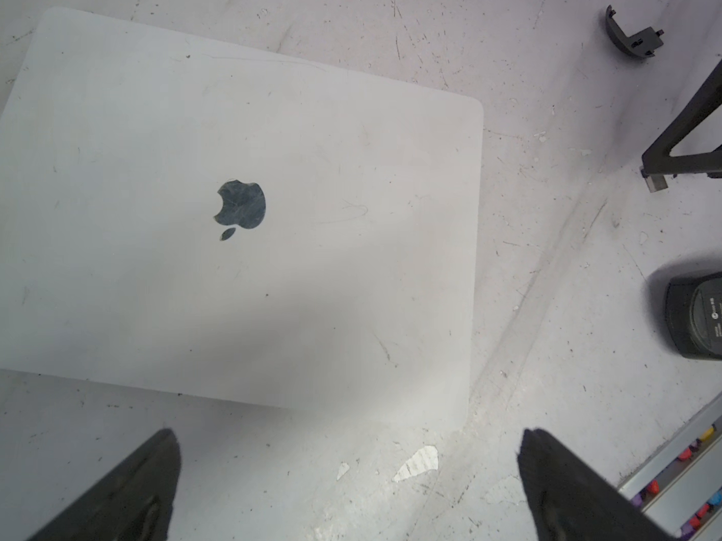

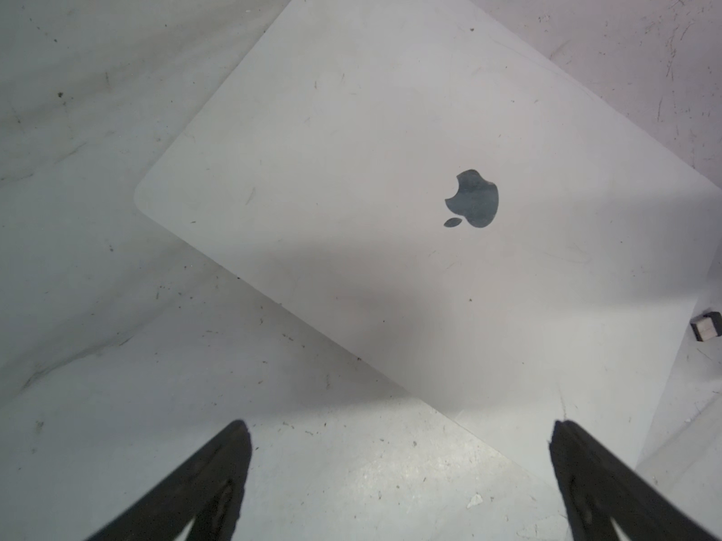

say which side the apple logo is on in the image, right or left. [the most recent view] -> Right.
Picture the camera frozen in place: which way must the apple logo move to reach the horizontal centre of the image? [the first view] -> Right.
